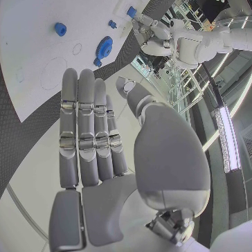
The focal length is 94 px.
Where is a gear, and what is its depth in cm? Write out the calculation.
Position in the image: (102, 46)
Edge pixels: (95, 64), (110, 37)
Apparent span = √((110 - 95)² + (64 - 37)²) = 31 px
Actual span ≈ 8.1 cm
Depth = focal length · actual span / apparent span = 94 · 8.1 / 31 = 24.6 cm
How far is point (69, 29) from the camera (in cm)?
11.0
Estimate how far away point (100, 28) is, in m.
0.18
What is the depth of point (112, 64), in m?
0.44
